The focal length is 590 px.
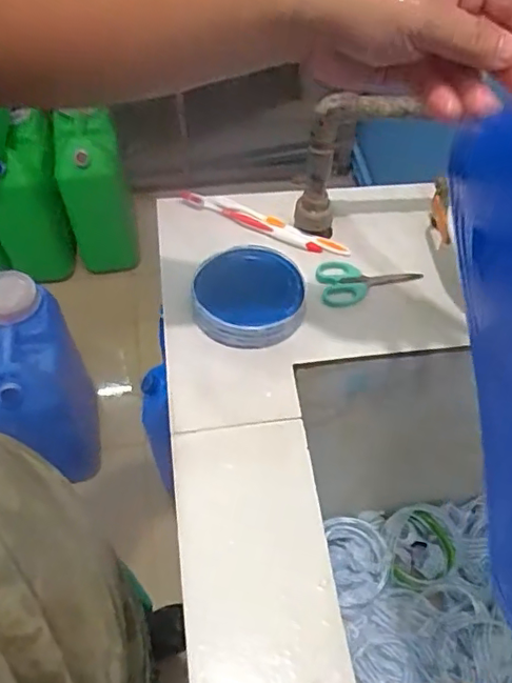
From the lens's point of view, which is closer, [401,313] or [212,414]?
[212,414]

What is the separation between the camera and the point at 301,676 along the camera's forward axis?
1.441ft

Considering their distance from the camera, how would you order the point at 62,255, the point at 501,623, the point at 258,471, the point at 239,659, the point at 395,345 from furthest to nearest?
the point at 62,255 > the point at 501,623 > the point at 395,345 > the point at 258,471 > the point at 239,659

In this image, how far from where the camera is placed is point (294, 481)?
0.543 meters

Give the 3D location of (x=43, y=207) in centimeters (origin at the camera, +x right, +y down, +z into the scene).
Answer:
(-56.3, -34.8, 167.7)

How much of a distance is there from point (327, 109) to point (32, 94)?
0.298 m

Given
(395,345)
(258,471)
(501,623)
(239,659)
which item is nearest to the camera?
(239,659)

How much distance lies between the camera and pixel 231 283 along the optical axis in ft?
2.091

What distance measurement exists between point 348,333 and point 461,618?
0.487 metres

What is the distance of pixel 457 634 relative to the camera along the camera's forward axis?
79.9cm

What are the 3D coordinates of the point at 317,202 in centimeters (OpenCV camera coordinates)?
(7.3, -15.5, 69.3)

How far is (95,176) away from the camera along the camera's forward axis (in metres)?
1.591

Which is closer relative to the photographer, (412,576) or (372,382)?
(372,382)

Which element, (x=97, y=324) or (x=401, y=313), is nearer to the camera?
(x=401, y=313)

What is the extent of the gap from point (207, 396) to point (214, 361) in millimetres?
46

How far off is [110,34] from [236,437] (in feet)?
1.110

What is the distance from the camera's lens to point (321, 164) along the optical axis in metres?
0.657

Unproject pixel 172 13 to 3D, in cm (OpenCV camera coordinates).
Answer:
(-4.8, -19.4, 38.3)

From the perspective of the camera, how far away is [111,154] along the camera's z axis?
173.3 centimetres

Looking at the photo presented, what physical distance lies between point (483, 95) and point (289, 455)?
1.115 ft

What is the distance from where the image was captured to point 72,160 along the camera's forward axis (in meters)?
1.591

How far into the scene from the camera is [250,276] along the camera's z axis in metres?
0.646

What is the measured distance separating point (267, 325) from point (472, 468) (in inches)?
17.05
